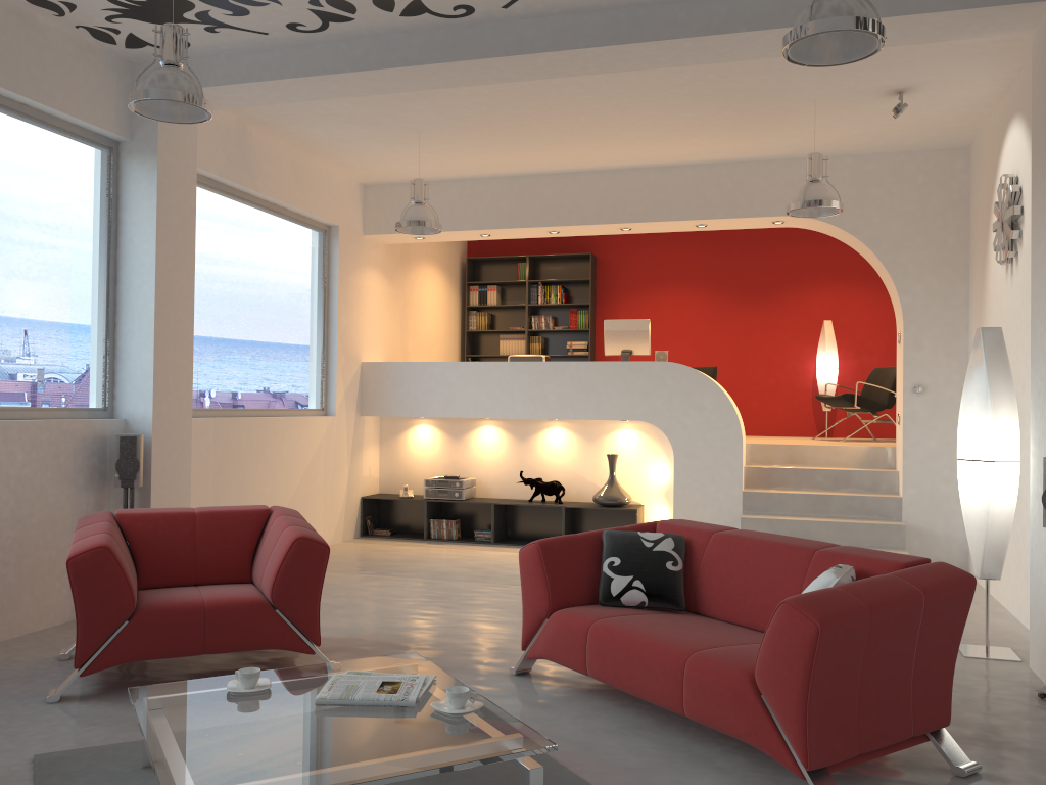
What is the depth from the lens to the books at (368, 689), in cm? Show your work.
Edge pixels: (322, 686), (427, 689)
Actual size across the view ~ 37.0 cm
Size in pixels = sqrt((427 - 322)**2 + (689 - 686)**2) = 105 px
Focal length ~ 910 px
Distance = focal length * actual size / size in pixels = 910 * 37.0 / 105 = 320.7 cm
